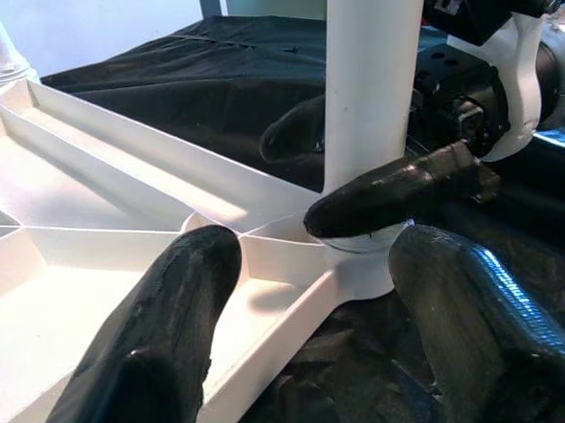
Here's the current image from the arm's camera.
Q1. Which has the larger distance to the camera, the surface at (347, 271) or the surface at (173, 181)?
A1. The surface at (173, 181), it's more distant.

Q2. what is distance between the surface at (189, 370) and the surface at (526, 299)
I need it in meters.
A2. Close to 0.058 m.

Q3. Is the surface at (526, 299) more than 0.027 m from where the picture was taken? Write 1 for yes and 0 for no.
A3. 1

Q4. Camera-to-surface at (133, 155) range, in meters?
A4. The depth is 0.341 m.

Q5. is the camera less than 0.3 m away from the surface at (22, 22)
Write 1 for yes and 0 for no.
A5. 0

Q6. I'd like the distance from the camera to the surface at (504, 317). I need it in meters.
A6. Depth: 0.061 m.

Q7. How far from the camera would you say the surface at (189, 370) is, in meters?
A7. The surface at (189, 370) sits about 0.068 m away.

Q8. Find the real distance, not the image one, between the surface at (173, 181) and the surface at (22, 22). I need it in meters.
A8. roughly 0.415 m

